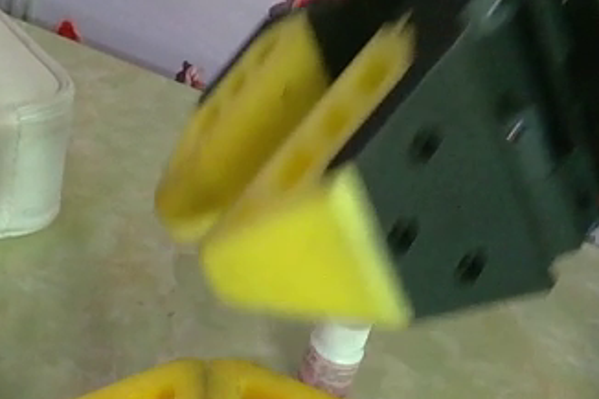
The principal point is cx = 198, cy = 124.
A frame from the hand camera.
Q: Work out the vector from the gripper's fingertips to the small white cylinder, giving x, y, z in millimeters along the camera axes x forward, y left, z up.
A: (269, -71, -85)
